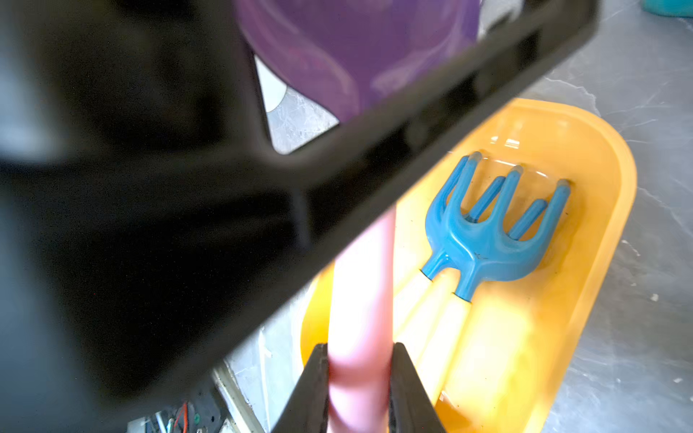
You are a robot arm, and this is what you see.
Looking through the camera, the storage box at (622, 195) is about 0.130m away.
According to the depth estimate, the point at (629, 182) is 0.129m from the camera.
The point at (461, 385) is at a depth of 0.194m.
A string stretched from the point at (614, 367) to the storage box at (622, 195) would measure 0.111m.
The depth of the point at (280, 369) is 0.281m.
